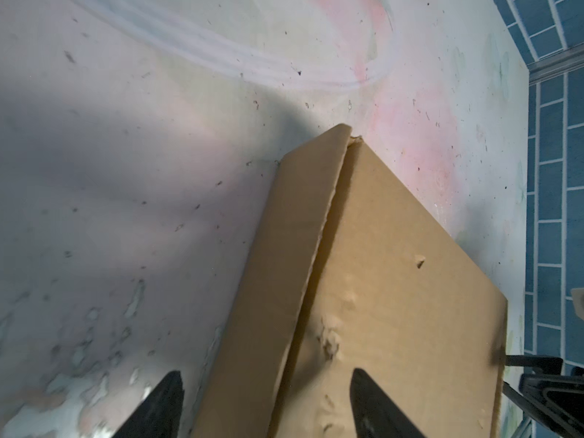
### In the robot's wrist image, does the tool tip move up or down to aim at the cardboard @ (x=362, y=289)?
Up, in the camera frame.

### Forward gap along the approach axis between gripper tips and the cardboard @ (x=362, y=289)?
3.4 centimetres in the pointing direction.

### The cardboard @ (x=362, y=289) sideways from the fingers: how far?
4.9 centimetres right, approximately.

